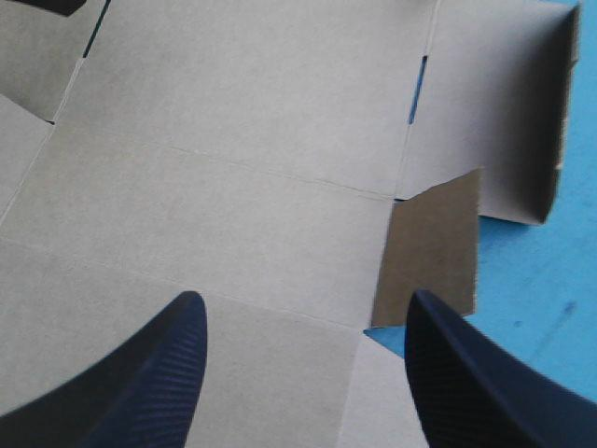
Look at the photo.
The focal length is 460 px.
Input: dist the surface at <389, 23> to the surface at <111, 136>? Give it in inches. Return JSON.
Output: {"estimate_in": 9.6}
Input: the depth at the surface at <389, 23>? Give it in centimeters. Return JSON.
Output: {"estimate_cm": 38.4}
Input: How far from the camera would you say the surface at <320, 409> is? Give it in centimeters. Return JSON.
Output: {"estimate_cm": 30.7}
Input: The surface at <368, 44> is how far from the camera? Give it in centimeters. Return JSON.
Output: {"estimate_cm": 38.0}
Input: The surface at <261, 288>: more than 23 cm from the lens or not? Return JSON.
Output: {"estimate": true}
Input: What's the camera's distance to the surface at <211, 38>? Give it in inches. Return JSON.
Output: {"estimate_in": 15.2}
